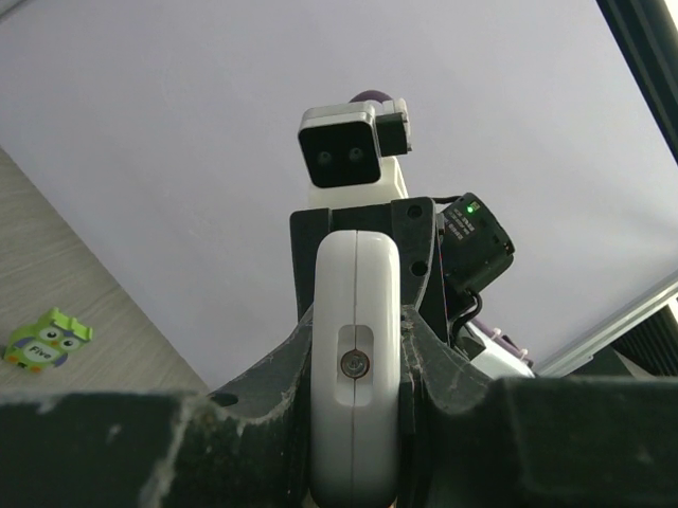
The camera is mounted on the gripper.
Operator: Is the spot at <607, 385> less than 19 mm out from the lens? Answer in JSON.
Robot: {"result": false}
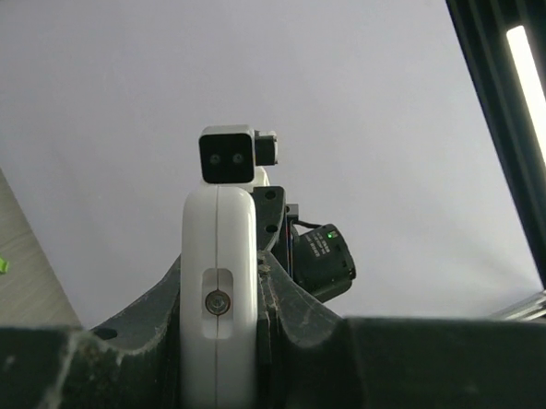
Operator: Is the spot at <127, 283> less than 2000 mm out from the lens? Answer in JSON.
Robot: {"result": true}
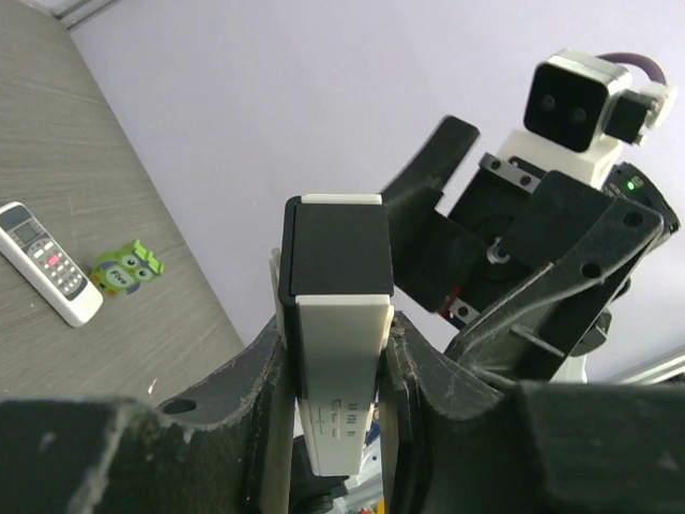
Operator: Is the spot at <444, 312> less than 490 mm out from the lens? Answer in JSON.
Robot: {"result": true}
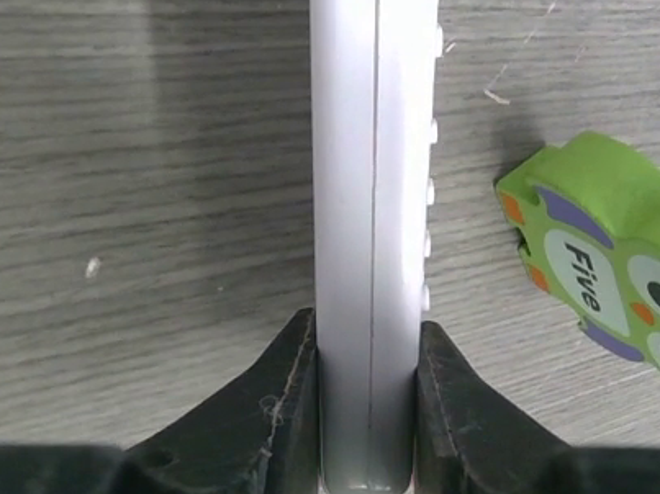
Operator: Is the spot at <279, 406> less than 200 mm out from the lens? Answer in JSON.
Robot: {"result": true}
